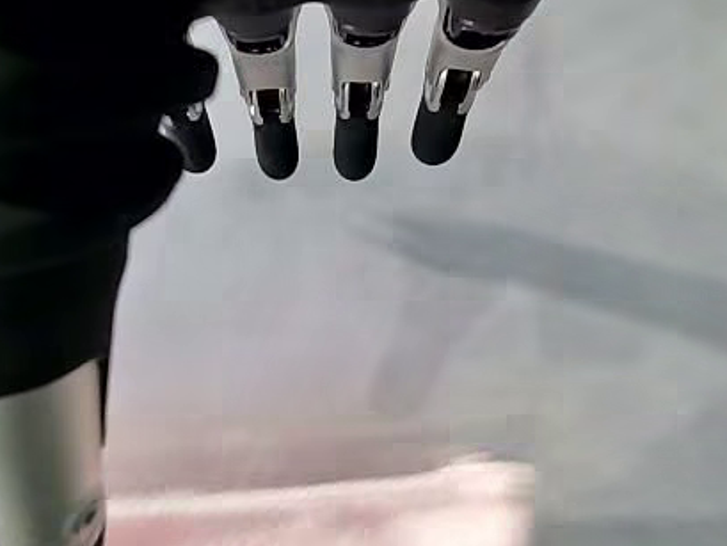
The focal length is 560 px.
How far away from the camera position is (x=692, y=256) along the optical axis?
296mm

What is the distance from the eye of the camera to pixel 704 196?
0.953ft

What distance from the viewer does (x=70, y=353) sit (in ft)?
0.213

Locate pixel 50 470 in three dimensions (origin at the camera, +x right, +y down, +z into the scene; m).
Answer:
(-0.040, 0.026, 0.068)

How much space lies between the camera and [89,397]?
72 millimetres

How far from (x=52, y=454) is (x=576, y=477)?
289mm

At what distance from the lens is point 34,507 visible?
6.8cm

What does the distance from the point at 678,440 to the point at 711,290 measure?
8.3cm

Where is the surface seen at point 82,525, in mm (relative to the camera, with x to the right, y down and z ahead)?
(-41, 36, 76)

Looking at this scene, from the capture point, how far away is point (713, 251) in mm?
300

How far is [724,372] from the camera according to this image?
12.64 inches

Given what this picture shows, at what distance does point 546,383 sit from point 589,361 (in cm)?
2.5

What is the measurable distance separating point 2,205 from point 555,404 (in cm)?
27.7

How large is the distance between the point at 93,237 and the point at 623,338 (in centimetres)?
28.2

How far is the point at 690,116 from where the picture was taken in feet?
0.909

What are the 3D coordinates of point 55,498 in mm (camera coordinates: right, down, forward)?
(-41, 30, 70)

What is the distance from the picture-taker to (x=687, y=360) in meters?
0.309
